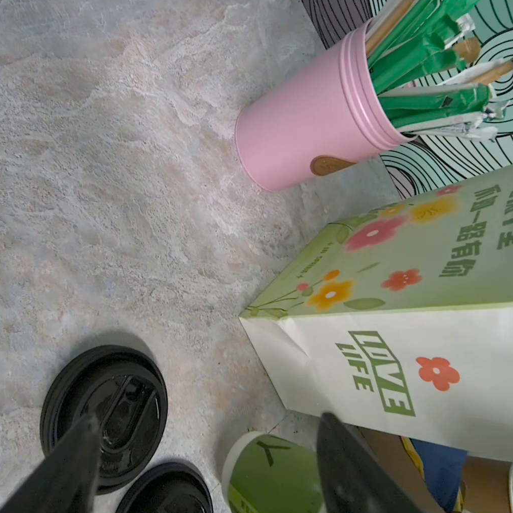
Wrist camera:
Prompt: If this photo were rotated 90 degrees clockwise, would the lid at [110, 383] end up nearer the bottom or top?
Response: Top

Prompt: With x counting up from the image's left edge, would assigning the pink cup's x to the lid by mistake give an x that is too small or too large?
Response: Too large

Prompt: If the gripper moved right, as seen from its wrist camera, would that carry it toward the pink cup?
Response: Yes

